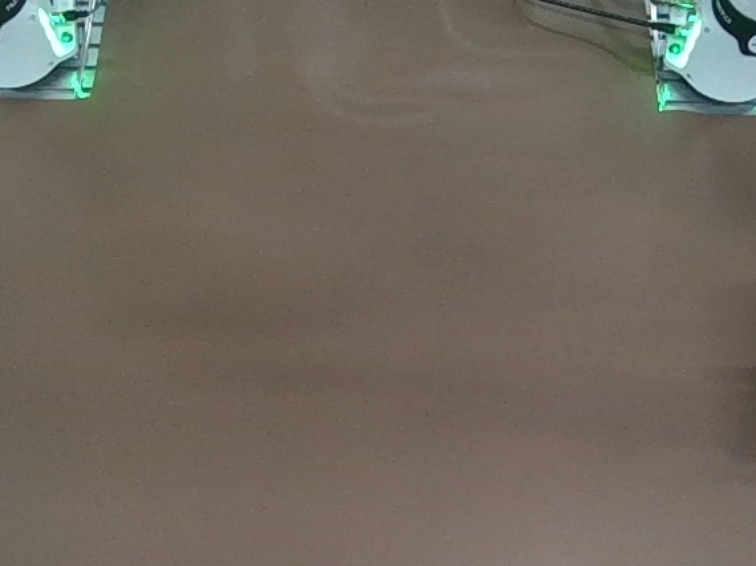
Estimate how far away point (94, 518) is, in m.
1.055
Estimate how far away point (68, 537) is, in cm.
104.6
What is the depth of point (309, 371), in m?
1.118
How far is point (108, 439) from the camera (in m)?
1.086
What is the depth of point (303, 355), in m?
1.121
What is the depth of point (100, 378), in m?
1.109
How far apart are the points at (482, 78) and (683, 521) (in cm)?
67.6
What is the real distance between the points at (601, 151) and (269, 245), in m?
0.486
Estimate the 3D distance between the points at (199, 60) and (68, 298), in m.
0.413
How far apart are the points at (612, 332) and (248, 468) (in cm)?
50.2
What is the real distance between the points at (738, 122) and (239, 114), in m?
0.711
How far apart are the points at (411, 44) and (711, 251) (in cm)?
51.6
